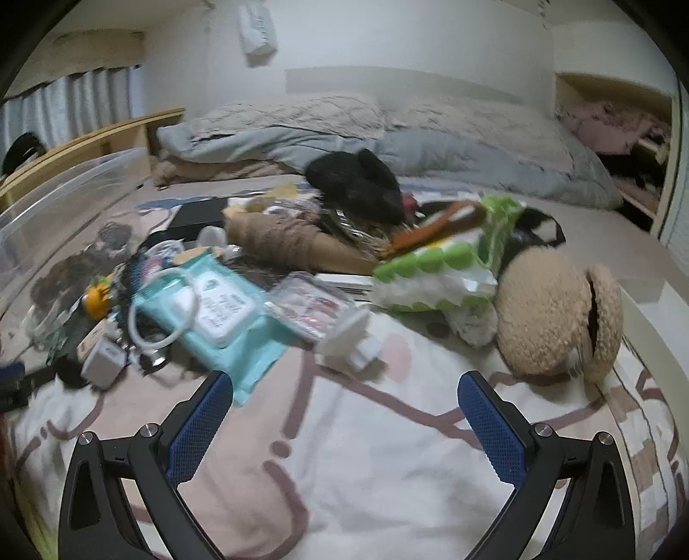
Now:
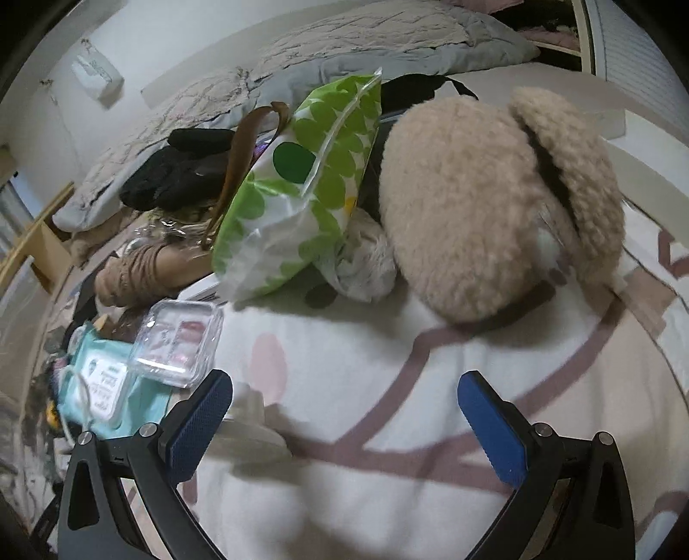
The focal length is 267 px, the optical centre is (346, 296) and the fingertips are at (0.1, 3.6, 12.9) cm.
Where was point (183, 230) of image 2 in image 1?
[359, 234]
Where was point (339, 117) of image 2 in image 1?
[497, 226]
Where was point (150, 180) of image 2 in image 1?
[340, 176]
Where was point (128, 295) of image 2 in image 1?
[268, 249]
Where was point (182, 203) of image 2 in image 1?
[360, 213]
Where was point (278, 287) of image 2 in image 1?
[416, 311]
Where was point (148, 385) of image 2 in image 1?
[270, 327]
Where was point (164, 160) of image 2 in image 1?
[346, 166]
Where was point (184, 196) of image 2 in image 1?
[368, 209]
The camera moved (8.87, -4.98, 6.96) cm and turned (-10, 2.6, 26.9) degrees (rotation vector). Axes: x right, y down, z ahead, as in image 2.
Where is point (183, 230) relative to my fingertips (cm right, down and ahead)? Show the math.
Same point in image 1: (359, 234)
Lens distortion: too large to triangulate
Estimated depth: about 18.2 cm
Right of the camera: about -13.2 cm
Down from the camera: about -5.3 cm
From the fingertips = (right, down, depth) - fingertips = (-13.2, -5.3, 18.2) - (0.1, 3.6, 12.9) = (-13.3, -8.9, 5.3) cm
Is that point where the fingertips would close? no
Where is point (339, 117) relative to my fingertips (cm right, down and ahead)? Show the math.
Same point in image 1: (497, 226)
Lens distortion: too large to triangulate
Estimated depth: about 14.4 cm
Right of the camera: about -0.4 cm
Down from the camera: about -11.5 cm
From the fingertips = (right, down, depth) - fingertips = (-0.4, -11.5, 14.4) - (0.1, 3.6, 12.9) = (-0.5, -15.1, 1.5) cm
Is that point where the fingertips would close? no
